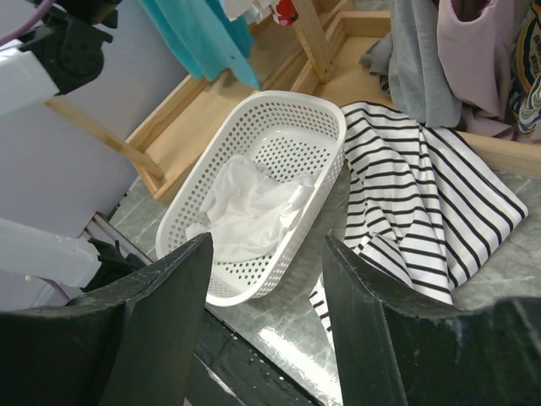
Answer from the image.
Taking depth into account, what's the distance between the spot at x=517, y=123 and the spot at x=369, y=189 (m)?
roughly 0.207 metres

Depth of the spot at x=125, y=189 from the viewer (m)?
roughly 0.847 metres

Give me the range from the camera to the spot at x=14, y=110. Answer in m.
roughly 0.350 metres

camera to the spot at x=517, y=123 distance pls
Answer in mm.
roughly 431 millimetres

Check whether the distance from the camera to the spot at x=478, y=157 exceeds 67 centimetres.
no

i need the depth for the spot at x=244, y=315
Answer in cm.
roughly 52.9 centimetres

